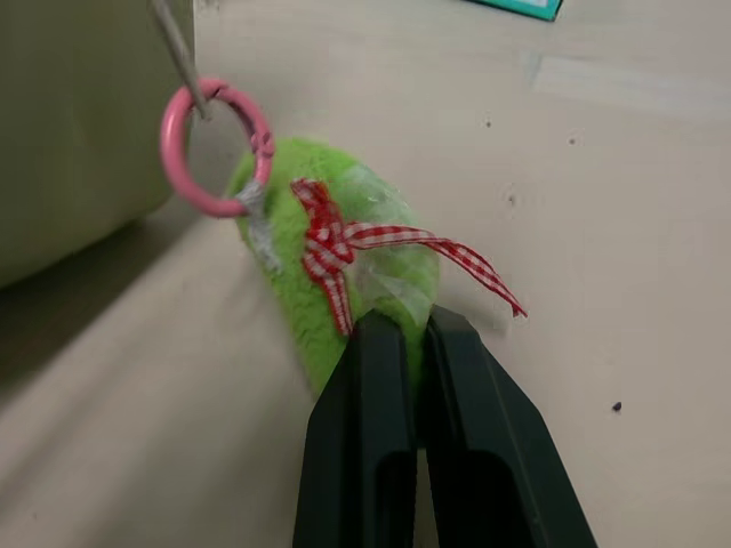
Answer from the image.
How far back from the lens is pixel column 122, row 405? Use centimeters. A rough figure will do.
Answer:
Roughly 10 centimeters from the viewpoint.
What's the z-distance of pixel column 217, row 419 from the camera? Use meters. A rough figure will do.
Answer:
The depth is 0.10 meters.
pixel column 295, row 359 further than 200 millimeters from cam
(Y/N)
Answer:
N
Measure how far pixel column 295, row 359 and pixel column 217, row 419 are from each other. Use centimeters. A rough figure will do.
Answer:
The distance is about 2 centimeters.
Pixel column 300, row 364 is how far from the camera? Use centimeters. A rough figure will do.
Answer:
That's 11 centimeters.
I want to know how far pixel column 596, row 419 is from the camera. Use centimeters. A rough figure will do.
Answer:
I'd say 10 centimeters.
